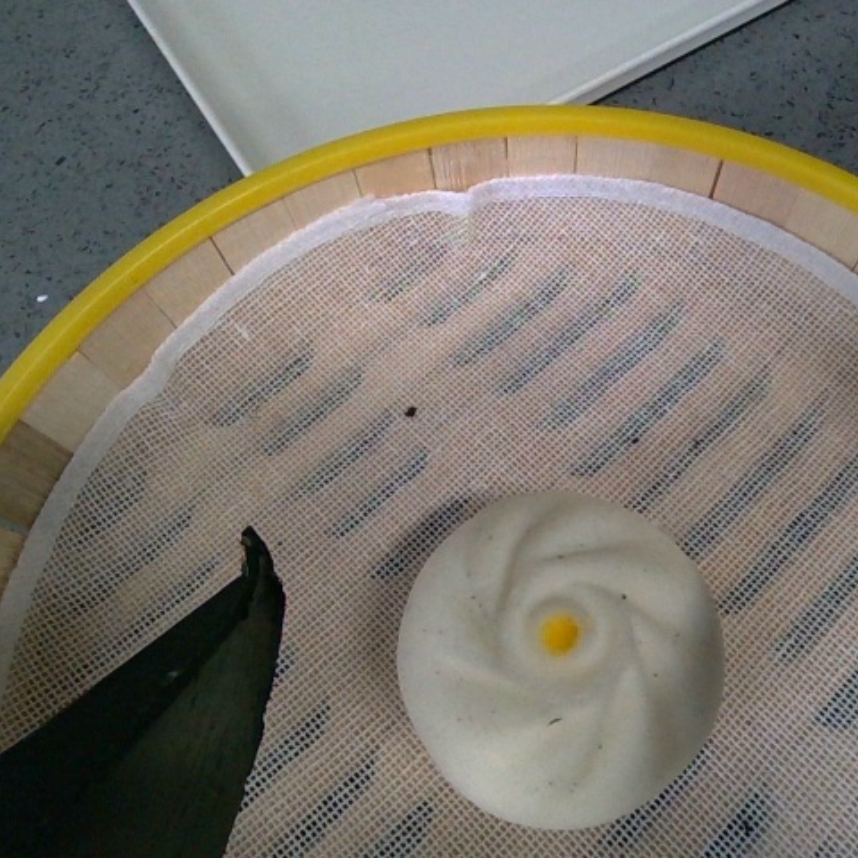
Relative to the yellow-rimmed steamer basket near <685, 142>, is steering to the right a move toward or away from it?
[A] toward
[B] away from
Answer: A
Measuring sideways from the bun, which edge of the frame, left or right, could a ruler reach in the shortest distance?
[A] right
[B] left
Answer: A
